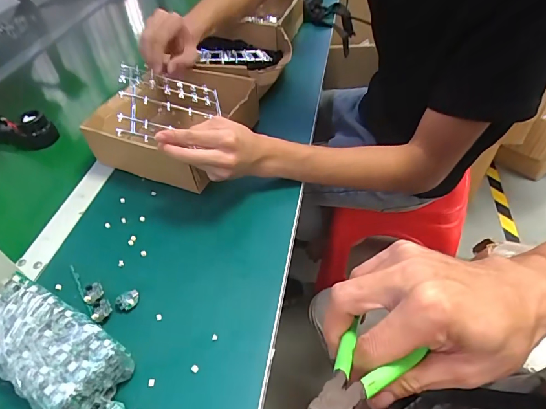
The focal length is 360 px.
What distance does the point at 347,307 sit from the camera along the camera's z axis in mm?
231

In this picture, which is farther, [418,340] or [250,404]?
[250,404]

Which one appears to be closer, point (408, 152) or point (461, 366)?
point (461, 366)

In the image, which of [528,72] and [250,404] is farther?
[528,72]

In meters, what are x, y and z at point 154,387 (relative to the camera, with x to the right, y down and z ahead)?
(-0.114, 0.175, 0.341)

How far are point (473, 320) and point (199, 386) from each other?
0.256 metres

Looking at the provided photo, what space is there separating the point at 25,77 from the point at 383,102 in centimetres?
115.7

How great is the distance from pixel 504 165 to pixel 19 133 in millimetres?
1581

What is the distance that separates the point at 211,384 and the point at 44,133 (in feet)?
1.716

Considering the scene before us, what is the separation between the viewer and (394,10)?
2.682 feet

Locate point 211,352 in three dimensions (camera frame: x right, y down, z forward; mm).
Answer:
(-63, 151, 366)

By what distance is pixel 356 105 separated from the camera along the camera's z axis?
0.884m

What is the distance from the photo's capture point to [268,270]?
43.8 centimetres

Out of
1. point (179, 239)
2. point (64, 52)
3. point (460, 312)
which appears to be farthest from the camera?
point (64, 52)

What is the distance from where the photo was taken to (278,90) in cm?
70.8

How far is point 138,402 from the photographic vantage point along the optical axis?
0.328 meters

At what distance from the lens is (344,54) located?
969mm

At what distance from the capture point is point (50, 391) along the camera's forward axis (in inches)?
11.89

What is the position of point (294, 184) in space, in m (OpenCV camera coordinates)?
(0.030, -0.028, 0.519)

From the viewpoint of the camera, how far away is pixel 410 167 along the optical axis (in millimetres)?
530

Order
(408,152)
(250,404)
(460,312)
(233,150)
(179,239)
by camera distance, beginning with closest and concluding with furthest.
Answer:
(460,312) < (250,404) < (233,150) < (179,239) < (408,152)

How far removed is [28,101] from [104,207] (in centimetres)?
104.4

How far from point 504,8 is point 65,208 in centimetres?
60.0
